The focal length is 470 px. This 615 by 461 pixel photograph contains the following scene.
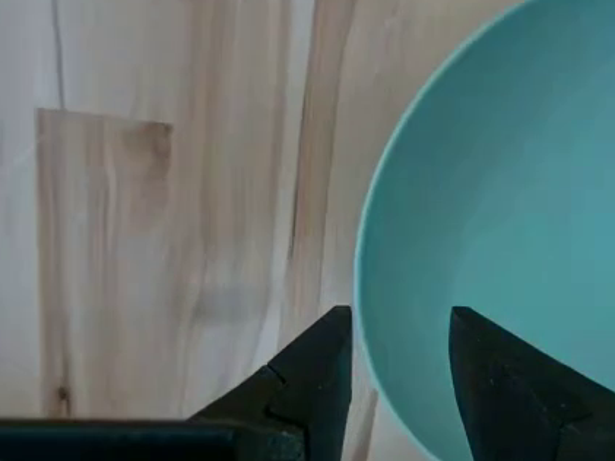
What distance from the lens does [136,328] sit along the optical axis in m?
0.189

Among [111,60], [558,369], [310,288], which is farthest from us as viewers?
[310,288]

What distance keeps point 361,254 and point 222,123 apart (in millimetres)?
68

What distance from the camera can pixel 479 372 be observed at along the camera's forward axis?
8.1 centimetres

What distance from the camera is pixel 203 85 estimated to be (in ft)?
0.560

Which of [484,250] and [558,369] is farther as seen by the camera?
[484,250]

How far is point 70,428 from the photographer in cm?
3.7

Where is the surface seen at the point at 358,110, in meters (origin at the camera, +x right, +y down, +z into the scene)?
(0.019, -0.044, 0.174)

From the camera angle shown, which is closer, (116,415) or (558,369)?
(558,369)

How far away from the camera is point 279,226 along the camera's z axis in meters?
0.183

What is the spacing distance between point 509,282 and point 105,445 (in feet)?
0.592

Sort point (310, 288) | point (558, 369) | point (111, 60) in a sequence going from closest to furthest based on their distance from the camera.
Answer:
point (558, 369), point (111, 60), point (310, 288)

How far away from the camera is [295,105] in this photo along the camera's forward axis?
173 millimetres

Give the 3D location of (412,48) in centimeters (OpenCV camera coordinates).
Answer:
(3.8, -6.6, 17.0)

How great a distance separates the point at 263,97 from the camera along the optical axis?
0.172 m

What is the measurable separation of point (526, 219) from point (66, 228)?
0.174m

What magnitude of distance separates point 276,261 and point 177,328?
47 mm

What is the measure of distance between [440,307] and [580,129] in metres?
0.088

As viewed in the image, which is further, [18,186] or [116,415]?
[116,415]

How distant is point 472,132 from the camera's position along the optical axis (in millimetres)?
165

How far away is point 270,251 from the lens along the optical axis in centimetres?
18.5

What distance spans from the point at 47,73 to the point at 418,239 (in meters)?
0.139

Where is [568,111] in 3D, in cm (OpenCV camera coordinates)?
(9.8, -4.5, 16.7)
